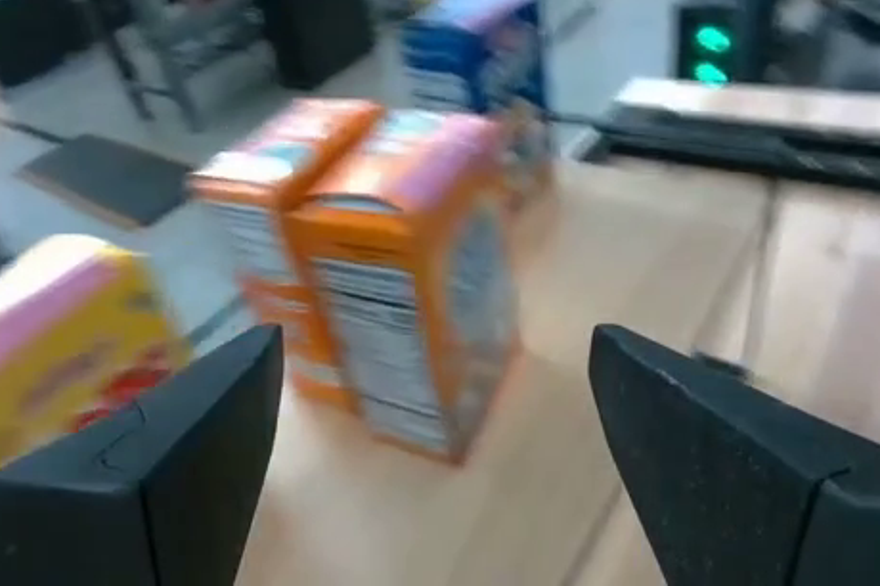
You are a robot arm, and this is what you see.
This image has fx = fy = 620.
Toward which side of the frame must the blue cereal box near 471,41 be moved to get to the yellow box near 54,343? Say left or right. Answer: Left
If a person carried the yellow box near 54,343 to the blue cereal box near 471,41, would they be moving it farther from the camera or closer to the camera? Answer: Farther
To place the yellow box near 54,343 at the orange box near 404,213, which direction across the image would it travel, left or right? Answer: Right
